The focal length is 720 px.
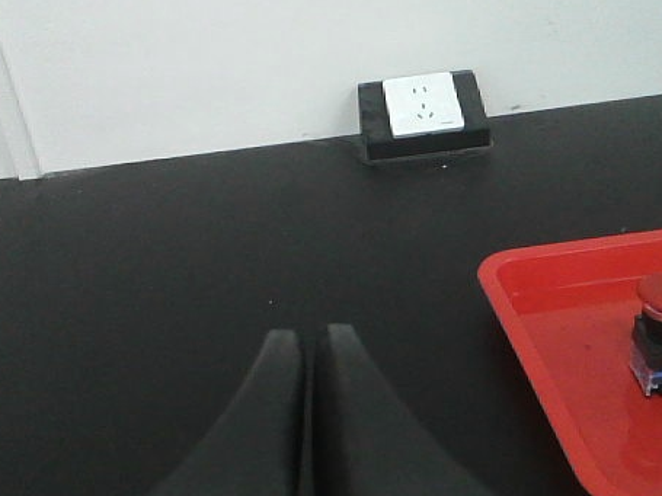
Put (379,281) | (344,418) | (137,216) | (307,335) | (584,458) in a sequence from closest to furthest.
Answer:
(344,418), (307,335), (584,458), (379,281), (137,216)

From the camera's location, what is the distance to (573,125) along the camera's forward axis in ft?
2.842

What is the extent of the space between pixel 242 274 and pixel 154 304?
0.271 ft

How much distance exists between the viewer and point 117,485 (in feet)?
1.532

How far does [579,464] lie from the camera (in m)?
0.401

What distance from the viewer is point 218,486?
0.072m

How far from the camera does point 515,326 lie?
0.506 meters

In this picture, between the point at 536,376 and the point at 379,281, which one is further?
the point at 379,281

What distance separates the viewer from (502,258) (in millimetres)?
582

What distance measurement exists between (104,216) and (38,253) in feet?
0.281

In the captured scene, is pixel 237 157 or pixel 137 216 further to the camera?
pixel 237 157

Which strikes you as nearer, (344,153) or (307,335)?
(307,335)

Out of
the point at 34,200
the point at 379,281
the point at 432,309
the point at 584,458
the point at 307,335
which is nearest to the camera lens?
the point at 307,335

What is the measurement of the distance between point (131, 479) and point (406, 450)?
43.1cm

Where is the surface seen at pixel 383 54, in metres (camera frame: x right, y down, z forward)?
(0.065, -0.239, 0.870)

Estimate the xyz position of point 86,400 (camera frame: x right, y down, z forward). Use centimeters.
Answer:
(-18.0, 11.2, 53.7)

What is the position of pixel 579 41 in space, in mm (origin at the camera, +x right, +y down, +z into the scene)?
(307, -255, 880)

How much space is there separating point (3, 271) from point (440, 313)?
43.4 cm

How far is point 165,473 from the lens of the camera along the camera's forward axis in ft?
1.547

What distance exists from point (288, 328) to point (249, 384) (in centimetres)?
49.5

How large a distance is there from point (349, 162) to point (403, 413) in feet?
2.521

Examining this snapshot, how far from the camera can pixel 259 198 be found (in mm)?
792

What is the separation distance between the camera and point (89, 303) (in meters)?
0.647
